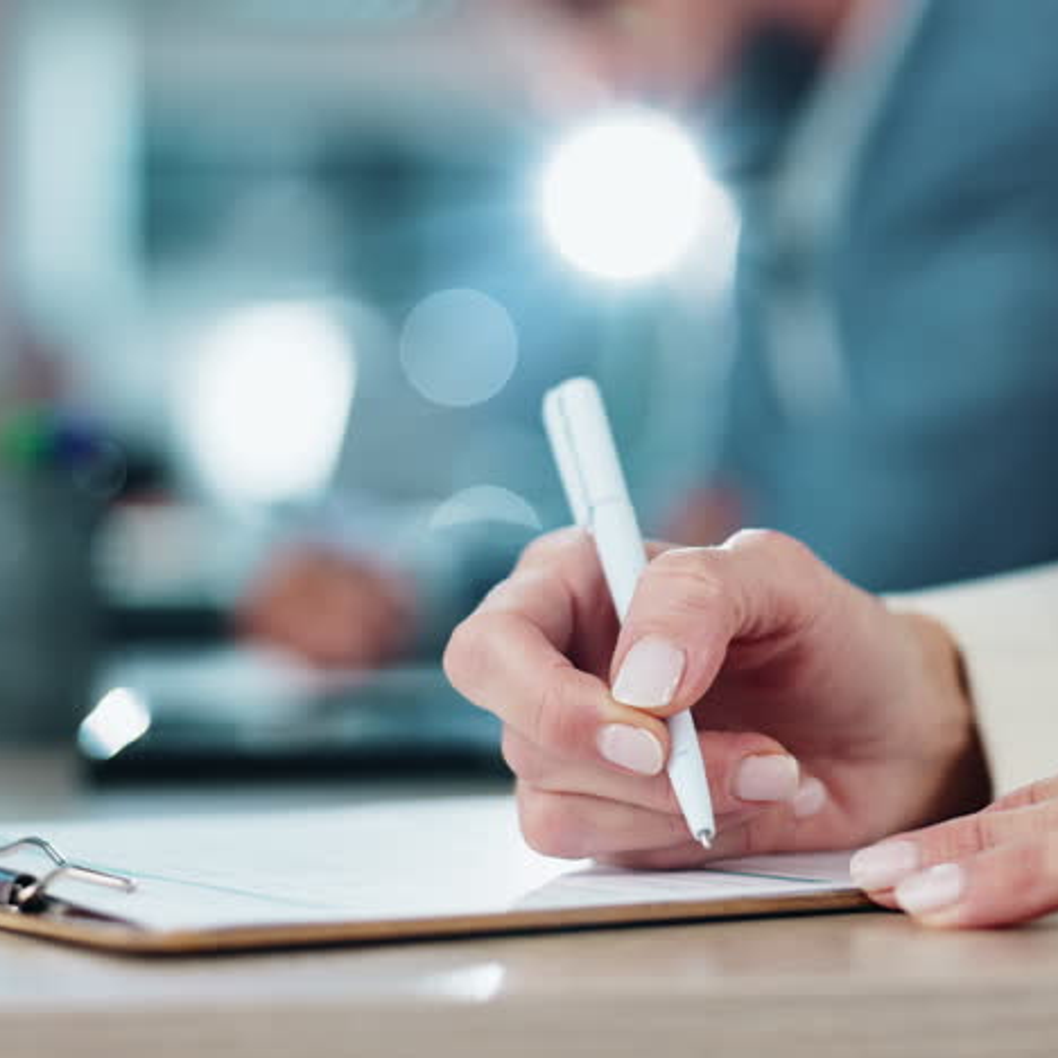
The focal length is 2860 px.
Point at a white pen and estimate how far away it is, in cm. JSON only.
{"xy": [618, 554], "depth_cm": 77.0}
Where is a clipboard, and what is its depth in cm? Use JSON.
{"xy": [292, 880], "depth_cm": 69.8}
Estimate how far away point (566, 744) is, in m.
0.733
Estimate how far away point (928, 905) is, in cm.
65.8
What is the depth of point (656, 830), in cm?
74.9
